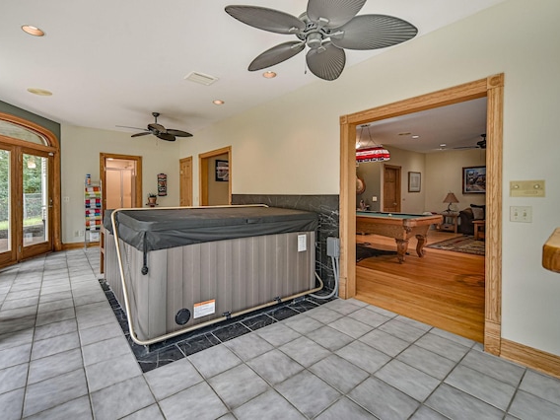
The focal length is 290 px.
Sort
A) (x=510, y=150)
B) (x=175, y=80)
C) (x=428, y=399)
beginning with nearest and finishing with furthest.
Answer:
1. (x=428, y=399)
2. (x=510, y=150)
3. (x=175, y=80)

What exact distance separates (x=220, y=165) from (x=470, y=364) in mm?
6461

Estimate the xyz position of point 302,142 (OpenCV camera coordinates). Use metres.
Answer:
(0.30, -0.93, 3.94)

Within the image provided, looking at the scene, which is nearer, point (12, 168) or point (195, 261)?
point (195, 261)

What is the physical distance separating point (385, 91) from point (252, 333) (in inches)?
107

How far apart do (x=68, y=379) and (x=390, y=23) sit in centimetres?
301

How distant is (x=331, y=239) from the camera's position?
3417 millimetres

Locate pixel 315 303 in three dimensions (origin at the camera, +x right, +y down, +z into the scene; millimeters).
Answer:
(394, 1056, 3259)

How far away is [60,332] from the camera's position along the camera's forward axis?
2.47 meters

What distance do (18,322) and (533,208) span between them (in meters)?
4.43

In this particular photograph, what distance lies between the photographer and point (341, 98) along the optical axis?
3415 mm

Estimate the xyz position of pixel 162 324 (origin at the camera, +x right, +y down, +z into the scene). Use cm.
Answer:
(-94, 91, 225)

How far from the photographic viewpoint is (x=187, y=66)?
3331 mm

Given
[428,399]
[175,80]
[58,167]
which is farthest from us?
[58,167]

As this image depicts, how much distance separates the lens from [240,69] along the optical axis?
3.41m

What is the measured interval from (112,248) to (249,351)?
7.09ft

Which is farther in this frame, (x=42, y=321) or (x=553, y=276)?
(x=42, y=321)

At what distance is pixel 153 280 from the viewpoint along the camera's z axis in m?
2.18

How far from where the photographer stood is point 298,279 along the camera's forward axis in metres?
3.29

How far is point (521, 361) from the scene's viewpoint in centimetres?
213

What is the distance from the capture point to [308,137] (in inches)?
152

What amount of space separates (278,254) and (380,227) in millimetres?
2828
